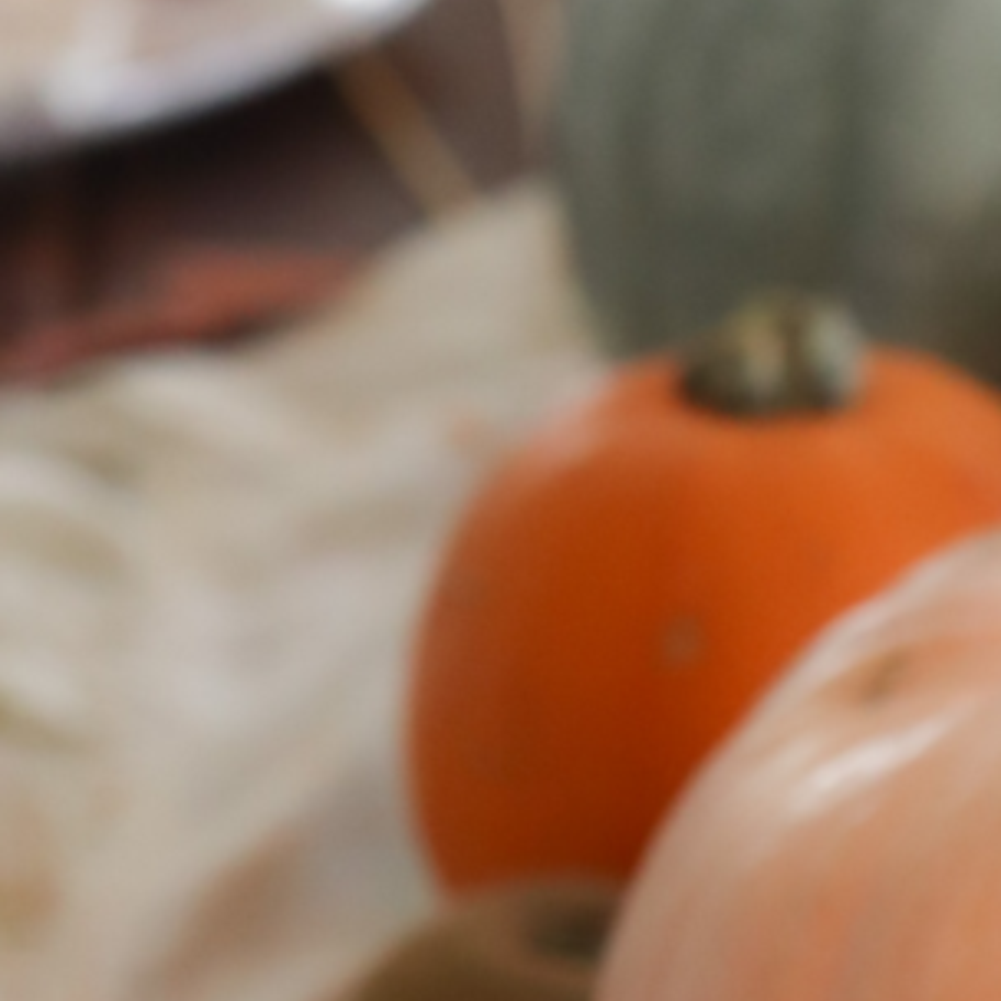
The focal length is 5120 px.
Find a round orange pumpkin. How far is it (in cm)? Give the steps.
Location: (686, 574)
Opposite edges: (416, 801), (933, 357)
Span in the image = √((933 − 416)² + (801 − 357)²) = 681 px
Physical span ≈ 8.2 cm
Distance from the camera = focal length × physical span / span in the image = 5120 × 8.2 / 681 = 61.7 cm
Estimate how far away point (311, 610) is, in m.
0.71
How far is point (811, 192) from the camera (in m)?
0.72
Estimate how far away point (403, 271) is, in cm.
80.3
